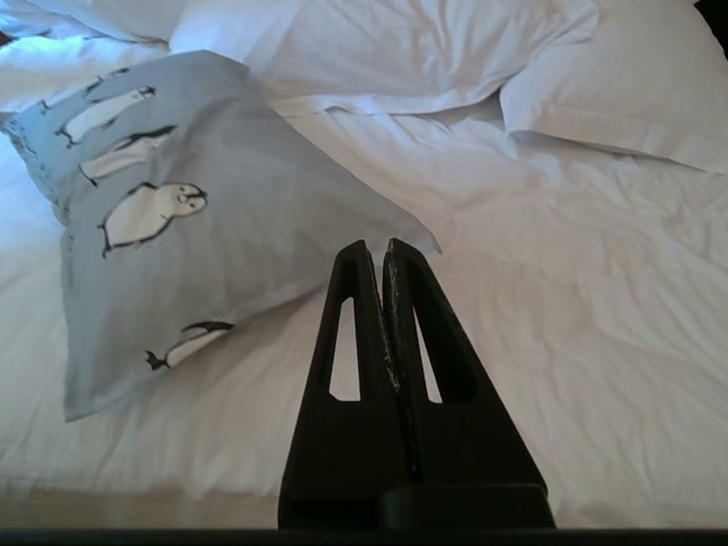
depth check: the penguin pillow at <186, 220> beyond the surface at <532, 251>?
no
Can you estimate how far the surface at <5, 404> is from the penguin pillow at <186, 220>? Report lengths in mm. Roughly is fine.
about 260 millimetres
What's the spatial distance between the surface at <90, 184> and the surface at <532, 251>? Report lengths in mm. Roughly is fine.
about 547 millimetres
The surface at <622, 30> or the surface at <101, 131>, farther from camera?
the surface at <622, 30>
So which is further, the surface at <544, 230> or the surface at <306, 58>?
the surface at <306, 58>
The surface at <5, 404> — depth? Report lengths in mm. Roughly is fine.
about 467 millimetres
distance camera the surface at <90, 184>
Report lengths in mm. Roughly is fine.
about 513 millimetres
